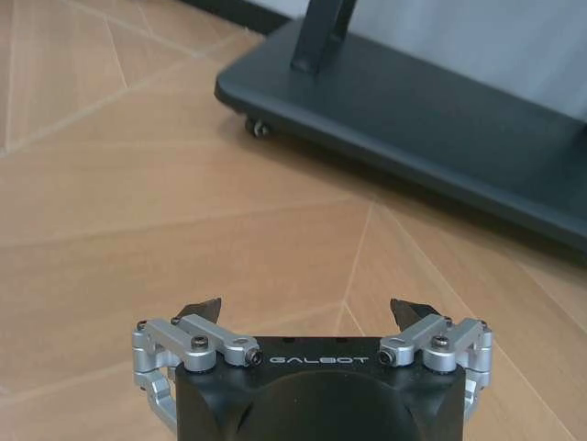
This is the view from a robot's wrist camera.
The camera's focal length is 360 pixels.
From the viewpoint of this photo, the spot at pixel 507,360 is 0.359 m away.
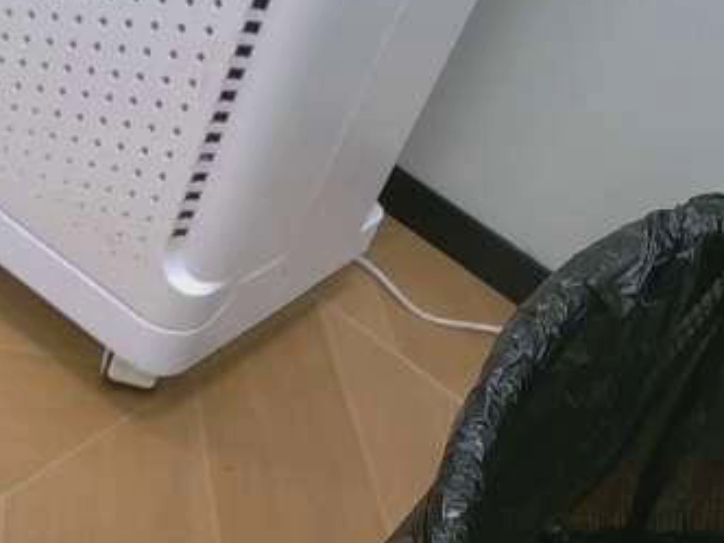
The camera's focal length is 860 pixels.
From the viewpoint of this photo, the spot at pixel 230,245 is 0.555 m away.
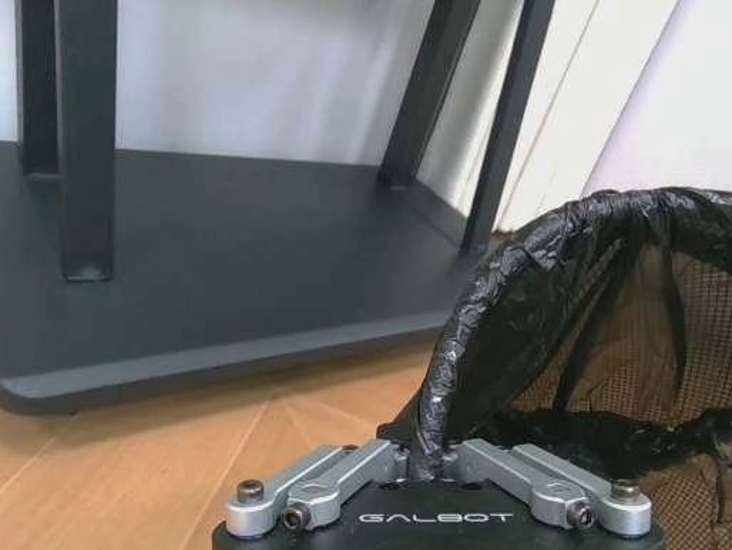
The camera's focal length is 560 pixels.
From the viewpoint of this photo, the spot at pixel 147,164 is 0.760 m away.
